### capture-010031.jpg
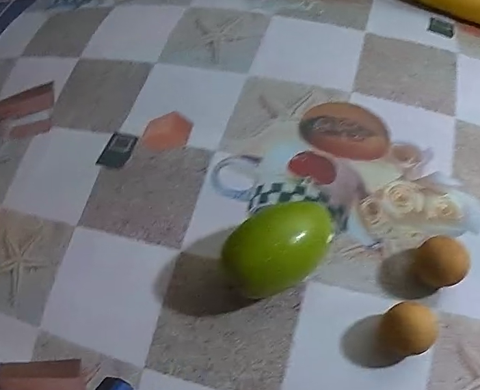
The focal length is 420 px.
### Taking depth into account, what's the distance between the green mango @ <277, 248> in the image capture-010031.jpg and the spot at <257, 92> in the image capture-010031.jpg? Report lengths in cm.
12.1

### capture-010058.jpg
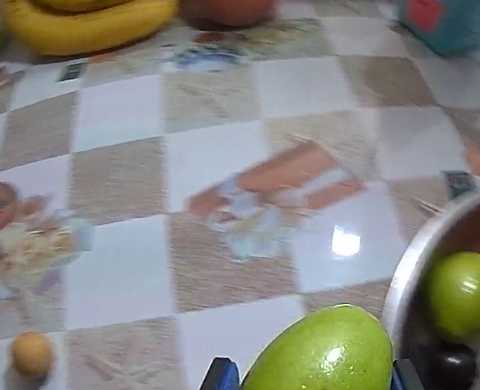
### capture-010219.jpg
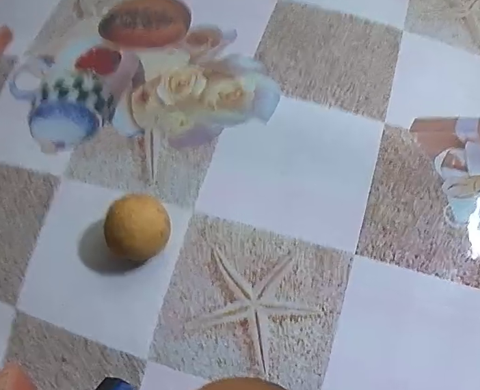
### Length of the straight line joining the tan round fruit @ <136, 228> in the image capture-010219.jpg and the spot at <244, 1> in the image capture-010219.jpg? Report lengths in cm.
13.5

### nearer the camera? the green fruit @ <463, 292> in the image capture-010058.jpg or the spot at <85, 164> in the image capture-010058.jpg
green fruit @ <463, 292> in the image capture-010058.jpg

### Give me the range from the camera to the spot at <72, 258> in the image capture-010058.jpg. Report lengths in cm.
23.6

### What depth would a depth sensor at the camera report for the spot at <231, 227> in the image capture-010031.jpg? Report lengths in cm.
21.6

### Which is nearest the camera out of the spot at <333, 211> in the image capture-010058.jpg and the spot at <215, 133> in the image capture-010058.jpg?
spot at <333, 211> in the image capture-010058.jpg

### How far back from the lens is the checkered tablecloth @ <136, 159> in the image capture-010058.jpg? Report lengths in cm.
27.1

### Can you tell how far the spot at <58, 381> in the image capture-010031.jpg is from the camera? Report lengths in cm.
18.7

